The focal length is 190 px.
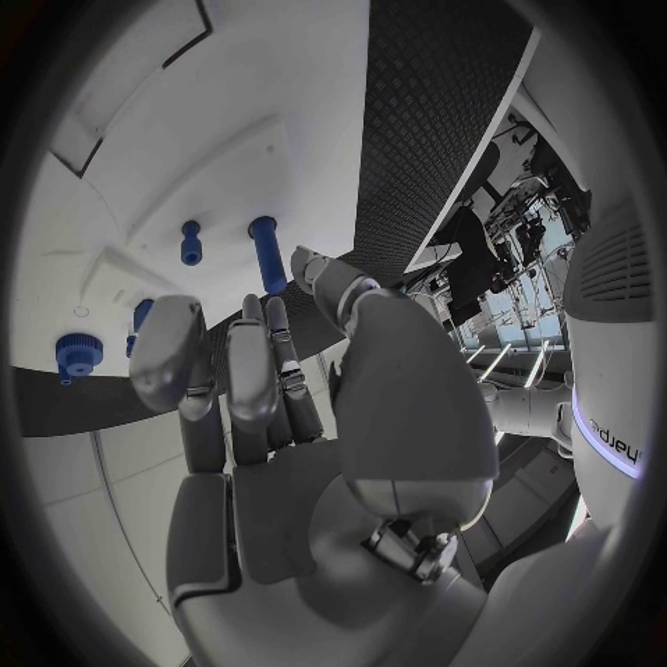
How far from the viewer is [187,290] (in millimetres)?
139

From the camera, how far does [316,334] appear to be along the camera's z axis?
0.660 metres

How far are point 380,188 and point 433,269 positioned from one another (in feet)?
1.688

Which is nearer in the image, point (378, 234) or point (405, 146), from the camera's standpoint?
point (405, 146)

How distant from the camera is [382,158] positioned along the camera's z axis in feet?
0.418

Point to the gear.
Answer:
(77, 355)

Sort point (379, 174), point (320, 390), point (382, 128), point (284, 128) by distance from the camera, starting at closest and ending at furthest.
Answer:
point (284, 128) → point (382, 128) → point (379, 174) → point (320, 390)

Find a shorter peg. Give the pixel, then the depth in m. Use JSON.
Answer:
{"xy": [190, 241], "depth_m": 0.086}

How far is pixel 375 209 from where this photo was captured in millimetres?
188

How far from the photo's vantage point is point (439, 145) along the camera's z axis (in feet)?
0.418

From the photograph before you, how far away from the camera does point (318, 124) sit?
0.084m

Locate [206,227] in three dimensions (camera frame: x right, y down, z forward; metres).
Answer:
(-0.085, -0.057, 0.100)

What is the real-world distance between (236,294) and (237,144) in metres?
0.141

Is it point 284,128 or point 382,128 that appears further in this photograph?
point 382,128

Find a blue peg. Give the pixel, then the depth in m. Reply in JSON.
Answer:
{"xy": [266, 254], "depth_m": 0.117}

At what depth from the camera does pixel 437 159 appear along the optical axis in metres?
0.144

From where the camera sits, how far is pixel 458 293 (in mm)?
995

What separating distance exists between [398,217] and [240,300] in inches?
8.63

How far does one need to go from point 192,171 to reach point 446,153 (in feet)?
0.723

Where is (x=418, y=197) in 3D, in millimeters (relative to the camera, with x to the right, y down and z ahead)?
(105, -134, 193)
